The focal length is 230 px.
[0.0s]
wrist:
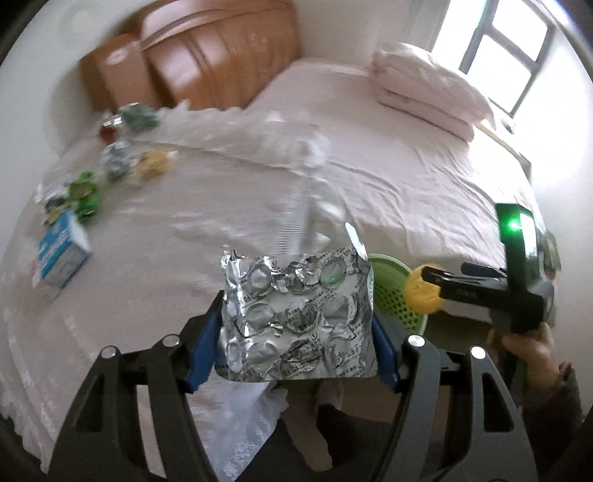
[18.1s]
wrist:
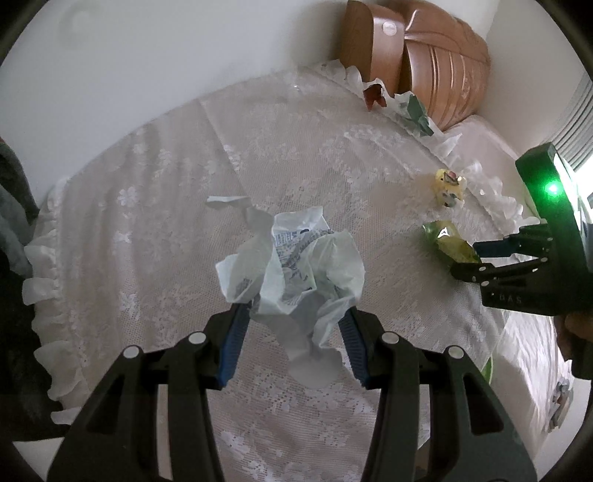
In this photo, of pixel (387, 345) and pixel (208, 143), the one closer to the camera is pixel (387, 345).
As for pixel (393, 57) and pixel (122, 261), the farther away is pixel (393, 57).
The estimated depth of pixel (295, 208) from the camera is 9 inches.
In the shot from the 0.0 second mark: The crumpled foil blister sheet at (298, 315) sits 4 inches from the camera.
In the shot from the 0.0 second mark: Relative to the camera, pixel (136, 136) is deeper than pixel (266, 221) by 3 inches.
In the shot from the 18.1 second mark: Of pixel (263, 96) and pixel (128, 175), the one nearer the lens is pixel (128, 175).
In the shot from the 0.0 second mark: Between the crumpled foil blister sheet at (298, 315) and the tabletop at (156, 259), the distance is 7 inches.
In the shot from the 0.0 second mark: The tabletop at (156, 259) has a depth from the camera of 8 inches.
